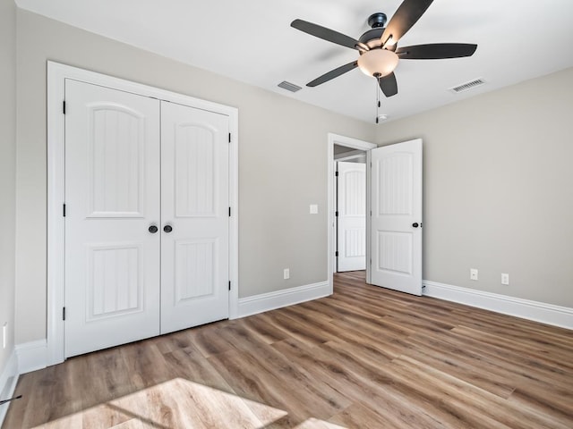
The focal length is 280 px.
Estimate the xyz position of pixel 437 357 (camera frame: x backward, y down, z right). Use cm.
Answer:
(-219, 112, 117)

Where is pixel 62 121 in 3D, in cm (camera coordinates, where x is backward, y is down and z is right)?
(-212, -70, -169)

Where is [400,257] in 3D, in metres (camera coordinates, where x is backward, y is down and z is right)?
(-4.07, 0.63, 1.65)

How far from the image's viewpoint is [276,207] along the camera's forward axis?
11.1ft

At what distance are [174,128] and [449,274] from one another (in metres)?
3.73

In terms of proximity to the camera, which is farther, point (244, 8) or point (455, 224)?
point (455, 224)

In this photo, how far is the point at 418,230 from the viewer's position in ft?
12.7

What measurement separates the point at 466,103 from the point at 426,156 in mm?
780

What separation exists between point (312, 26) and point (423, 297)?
3.52 metres

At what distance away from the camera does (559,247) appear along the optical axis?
287cm

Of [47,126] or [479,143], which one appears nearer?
[47,126]

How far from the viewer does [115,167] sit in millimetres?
2332

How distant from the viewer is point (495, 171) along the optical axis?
131 inches

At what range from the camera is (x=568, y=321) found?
2.77 meters

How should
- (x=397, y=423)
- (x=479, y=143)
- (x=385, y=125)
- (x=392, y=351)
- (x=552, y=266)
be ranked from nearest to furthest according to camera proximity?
(x=397, y=423), (x=392, y=351), (x=552, y=266), (x=479, y=143), (x=385, y=125)

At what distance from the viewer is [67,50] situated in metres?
2.17

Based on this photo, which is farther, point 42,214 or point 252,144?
point 252,144

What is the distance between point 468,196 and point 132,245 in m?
3.82

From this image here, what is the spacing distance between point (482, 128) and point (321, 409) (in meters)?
3.57

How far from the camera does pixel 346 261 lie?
219 inches

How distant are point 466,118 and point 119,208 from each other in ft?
13.2

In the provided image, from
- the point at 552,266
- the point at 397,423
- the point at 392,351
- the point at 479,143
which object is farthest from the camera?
the point at 479,143

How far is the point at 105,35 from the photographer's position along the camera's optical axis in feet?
7.55
